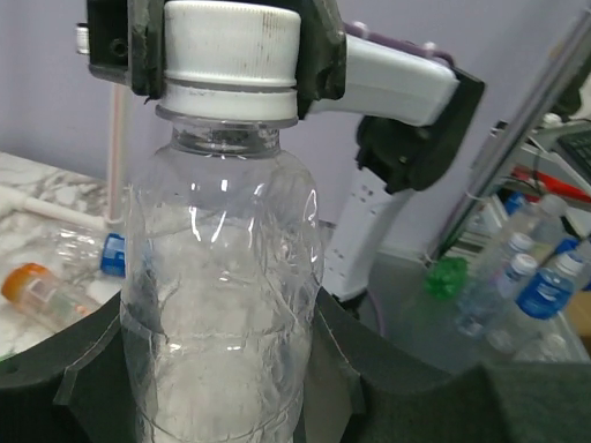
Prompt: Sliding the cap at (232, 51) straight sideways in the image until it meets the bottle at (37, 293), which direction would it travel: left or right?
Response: left

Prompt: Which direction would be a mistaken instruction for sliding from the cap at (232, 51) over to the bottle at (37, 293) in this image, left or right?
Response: right

